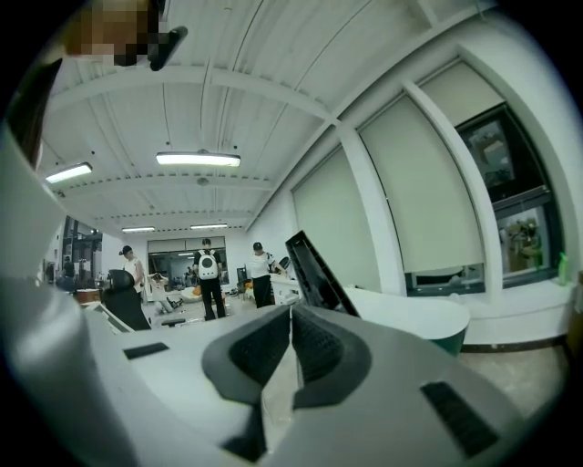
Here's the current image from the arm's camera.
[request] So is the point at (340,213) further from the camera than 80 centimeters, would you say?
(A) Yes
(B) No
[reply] (A)
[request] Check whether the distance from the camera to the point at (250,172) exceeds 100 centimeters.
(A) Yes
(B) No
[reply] (A)
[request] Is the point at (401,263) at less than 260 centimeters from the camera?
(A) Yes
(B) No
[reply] (A)
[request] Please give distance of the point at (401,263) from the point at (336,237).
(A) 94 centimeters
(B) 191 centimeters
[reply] (A)
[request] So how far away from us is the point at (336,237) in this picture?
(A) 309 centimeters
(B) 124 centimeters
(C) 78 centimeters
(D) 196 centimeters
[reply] (D)
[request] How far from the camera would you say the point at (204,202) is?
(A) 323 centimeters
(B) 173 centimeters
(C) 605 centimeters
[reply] (A)
